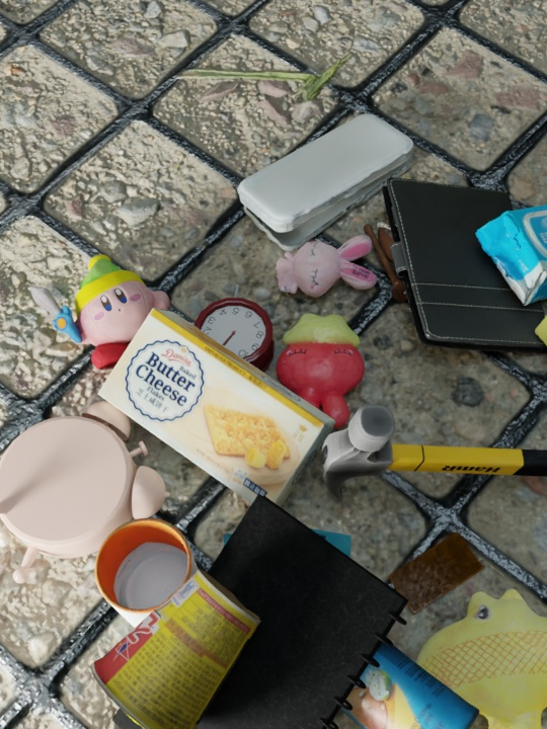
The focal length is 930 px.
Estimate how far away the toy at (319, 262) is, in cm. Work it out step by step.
Opposite edges: (276, 266), (370, 251)
Real size ≈ 10.5 cm
Apparent size = √((370 - 276)² + (266 - 251)²) = 95 px
Depth = focal length × real size / apparent size = 930 × 10.5 / 95 = 102.8 cm
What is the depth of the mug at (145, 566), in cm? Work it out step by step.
Opposite edges: (104, 599), (178, 529)
Real size ≈ 9.1 cm
Apparent size = √((178 - 104)² + (599 - 529)²) = 102 px
Depth = focal length × real size / apparent size = 930 × 9.1 / 102 = 83.0 cm
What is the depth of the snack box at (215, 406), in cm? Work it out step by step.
Opposite edges: (126, 346), (305, 466)
Real size ≈ 20.9 cm
Apparent size = √((305 - 126)² + (466 - 346)²) = 216 px
Depth = focal length × real size / apparent size = 930 × 20.9 / 216 = 90.0 cm
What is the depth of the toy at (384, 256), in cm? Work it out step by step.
Opposite edges: (369, 223), (404, 302)
Real size ≈ 9.5 cm
Apparent size = √((404 - 369)² + (302 - 223)²) = 86 px
Depth = focal length × real size / apparent size = 930 × 9.5 / 86 = 102.7 cm
